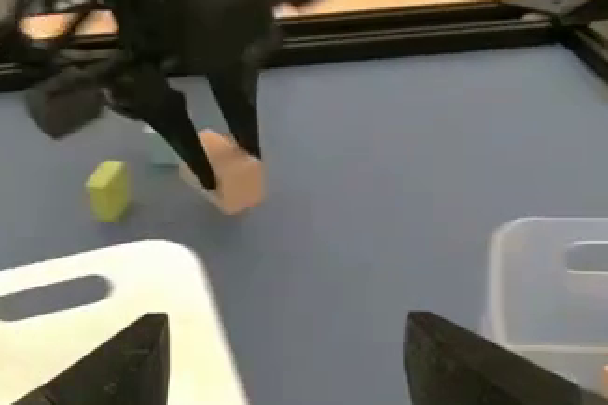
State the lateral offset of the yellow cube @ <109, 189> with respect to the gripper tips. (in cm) left by 9.0 centimetres
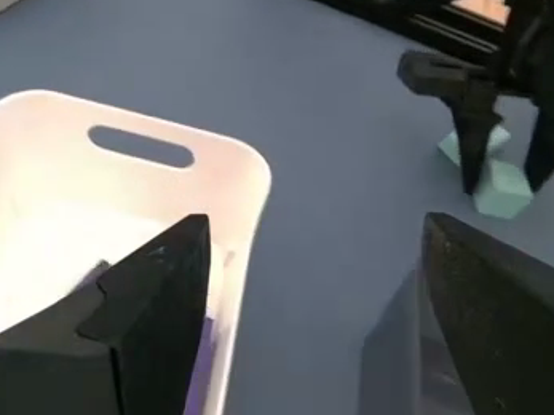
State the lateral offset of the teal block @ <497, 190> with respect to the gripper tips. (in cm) right by 15.8 centimetres
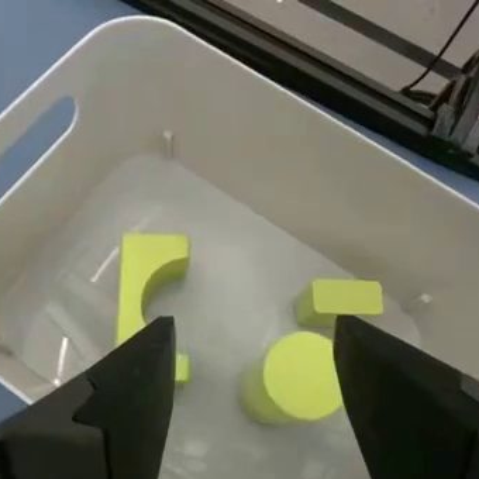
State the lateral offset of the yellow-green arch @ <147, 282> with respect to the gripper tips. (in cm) left by 3.5 centimetres
